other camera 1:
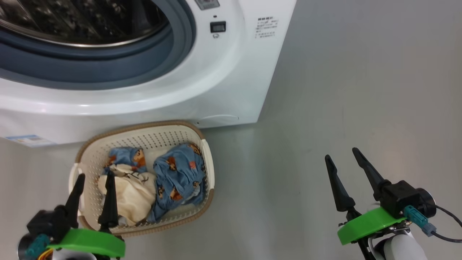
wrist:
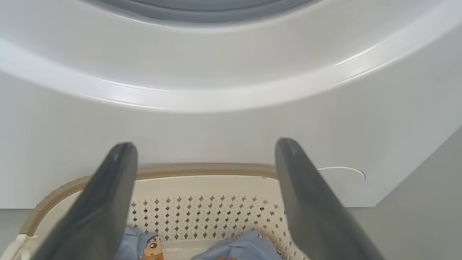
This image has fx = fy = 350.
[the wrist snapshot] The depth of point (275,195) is 39.0 centimeters.
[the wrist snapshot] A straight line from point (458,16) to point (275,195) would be 23.6 centimeters long.
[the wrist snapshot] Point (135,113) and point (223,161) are 11.3 centimeters apart.
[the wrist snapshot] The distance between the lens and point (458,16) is 24.4 centimeters.
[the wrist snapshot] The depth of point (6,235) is 40.6 centimeters.
